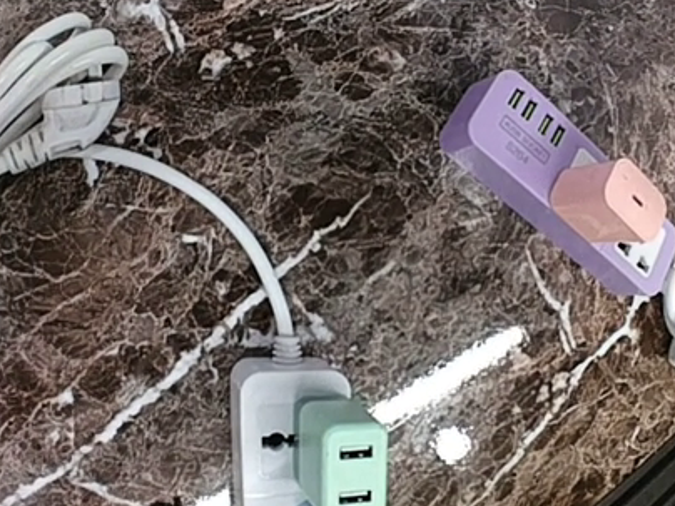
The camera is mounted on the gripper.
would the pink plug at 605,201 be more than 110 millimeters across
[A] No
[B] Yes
[A]
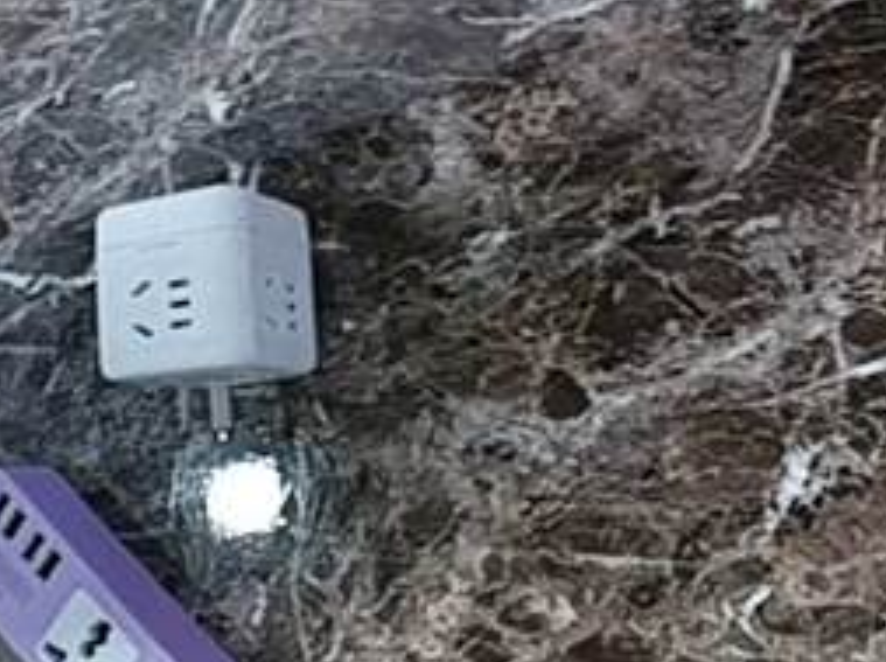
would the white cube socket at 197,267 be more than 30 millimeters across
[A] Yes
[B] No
[A]
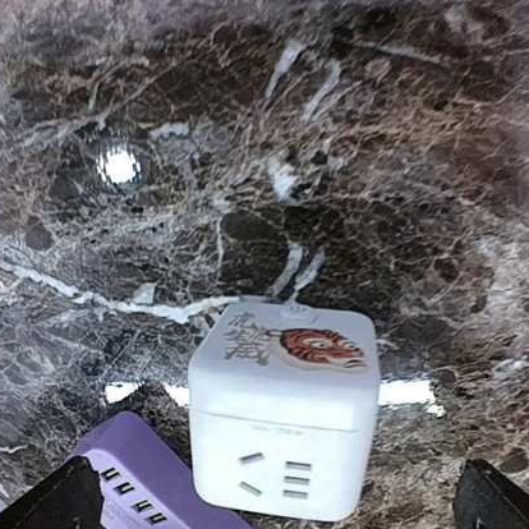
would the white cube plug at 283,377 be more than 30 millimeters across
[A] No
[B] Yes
[B]
